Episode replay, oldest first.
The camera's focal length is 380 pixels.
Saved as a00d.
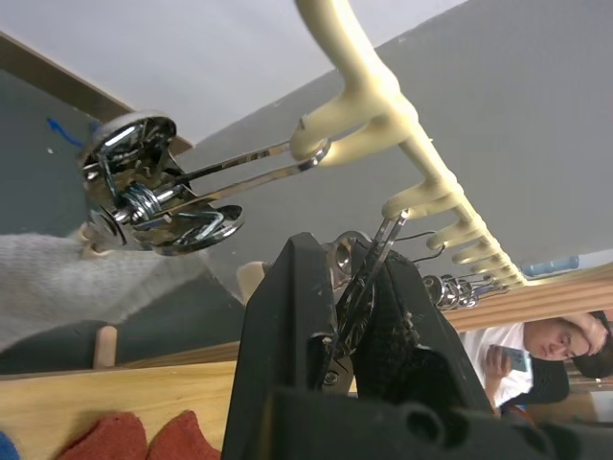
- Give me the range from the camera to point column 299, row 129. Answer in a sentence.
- By my estimate, point column 299, row 129 is 0.088 metres from the camera.
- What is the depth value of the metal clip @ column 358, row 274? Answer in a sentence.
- The picture puts the metal clip @ column 358, row 274 at a depth of 0.081 metres.
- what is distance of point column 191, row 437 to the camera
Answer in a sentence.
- Relative to the camera, point column 191, row 437 sits at a depth of 0.288 metres.
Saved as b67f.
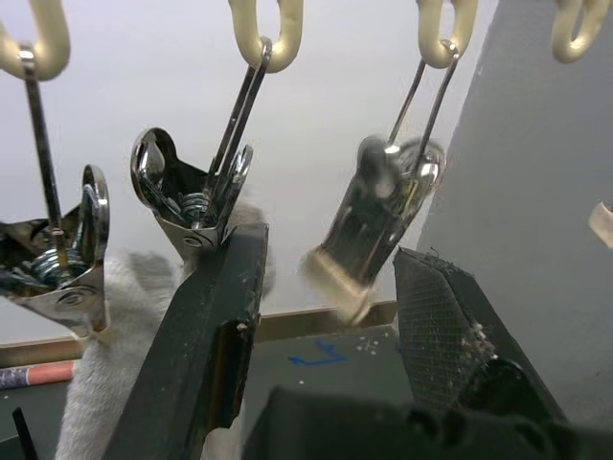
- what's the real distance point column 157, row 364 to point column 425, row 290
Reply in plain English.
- Straight-line distance, point column 157, row 364 to point column 425, row 290: 0.058 metres.
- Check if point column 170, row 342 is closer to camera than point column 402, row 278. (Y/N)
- Y.
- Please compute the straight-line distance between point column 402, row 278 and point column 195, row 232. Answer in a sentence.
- The real-world distance between point column 402, row 278 and point column 195, row 232 is approximately 0.053 metres.
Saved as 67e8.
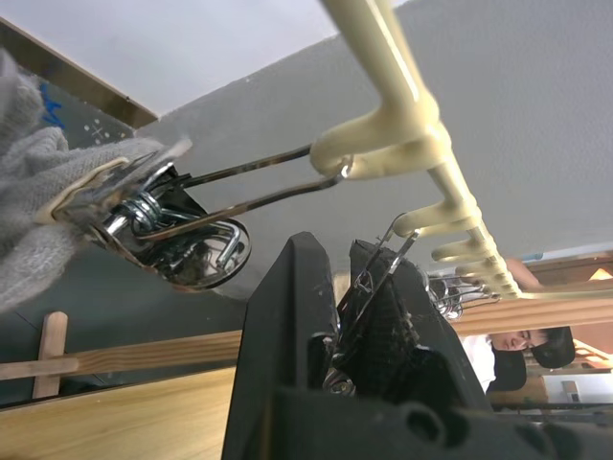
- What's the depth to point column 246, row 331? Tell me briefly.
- Point column 246, row 331 is at a depth of 0.071 metres.
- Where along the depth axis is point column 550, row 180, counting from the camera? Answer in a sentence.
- The camera sees point column 550, row 180 at a depth of 0.591 metres.
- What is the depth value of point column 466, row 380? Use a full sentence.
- The distance between the camera and point column 466, row 380 comes out to 0.062 metres.
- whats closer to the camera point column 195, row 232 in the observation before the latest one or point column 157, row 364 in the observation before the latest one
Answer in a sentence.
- Of point column 195, row 232 in the observation before the latest one and point column 157, row 364 in the observation before the latest one, the camera is closer to point column 157, row 364 in the observation before the latest one.
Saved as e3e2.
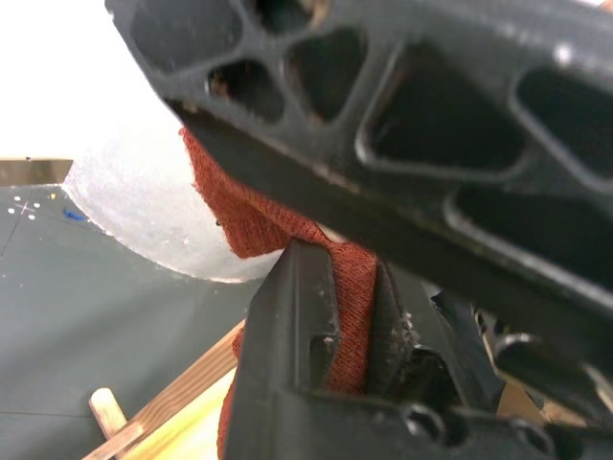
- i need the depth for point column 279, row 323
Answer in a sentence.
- The distance between the lens and point column 279, row 323 is 0.062 metres.
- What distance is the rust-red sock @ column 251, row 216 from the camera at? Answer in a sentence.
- The rust-red sock @ column 251, row 216 appears at a camera distance of 0.088 metres.
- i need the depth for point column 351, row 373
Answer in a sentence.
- The estimated depth of point column 351, row 373 from the camera is 0.068 metres.
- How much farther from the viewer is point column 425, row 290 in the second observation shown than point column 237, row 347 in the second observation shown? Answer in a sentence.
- From the camera, point column 425, row 290 in the second observation shown is more distant than point column 237, row 347 in the second observation shown by 0.020 metres.
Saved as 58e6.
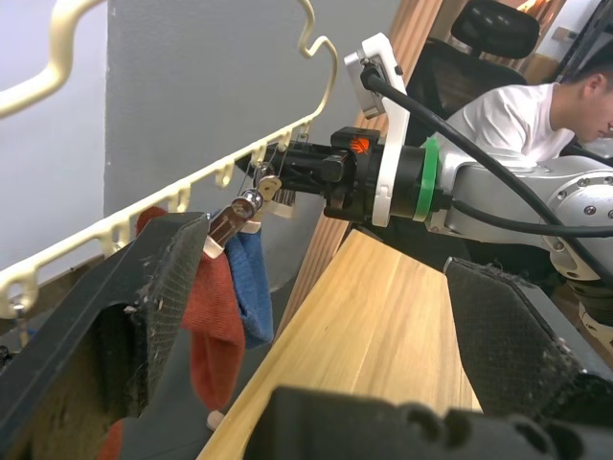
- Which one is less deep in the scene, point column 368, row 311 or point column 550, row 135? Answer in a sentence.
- Comparing point column 368, row 311 and point column 550, row 135, the smaller distance from the camera belongs to point column 368, row 311.
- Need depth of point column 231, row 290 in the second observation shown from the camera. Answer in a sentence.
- The picture puts point column 231, row 290 in the second observation shown at a depth of 0.070 metres.
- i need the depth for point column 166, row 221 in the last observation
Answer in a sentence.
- The camera depth at point column 166, row 221 in the last observation is 0.087 metres.
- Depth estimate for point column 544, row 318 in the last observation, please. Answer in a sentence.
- The distance between the lens and point column 544, row 318 in the last observation is 0.071 metres.
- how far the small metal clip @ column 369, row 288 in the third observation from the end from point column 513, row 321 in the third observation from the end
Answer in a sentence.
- The vector from the small metal clip @ column 369, row 288 in the third observation from the end to point column 513, row 321 in the third observation from the end has a length of 0.389 metres.
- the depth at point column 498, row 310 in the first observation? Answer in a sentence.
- The depth of point column 498, row 310 in the first observation is 0.419 metres.
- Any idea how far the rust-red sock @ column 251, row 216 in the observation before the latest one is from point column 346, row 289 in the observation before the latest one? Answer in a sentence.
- The actual distance between the rust-red sock @ column 251, row 216 in the observation before the latest one and point column 346, row 289 in the observation before the latest one is close to 0.029 metres.
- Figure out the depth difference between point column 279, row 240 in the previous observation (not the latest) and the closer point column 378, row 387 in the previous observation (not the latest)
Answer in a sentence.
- From the viewpoint, point column 279, row 240 in the previous observation (not the latest) is farther than point column 378, row 387 in the previous observation (not the latest) by approximately 0.024 metres.
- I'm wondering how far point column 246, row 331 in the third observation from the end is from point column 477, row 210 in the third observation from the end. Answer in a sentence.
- Measured point to point, point column 477, row 210 in the third observation from the end and point column 246, row 331 in the third observation from the end are 0.087 metres apart.
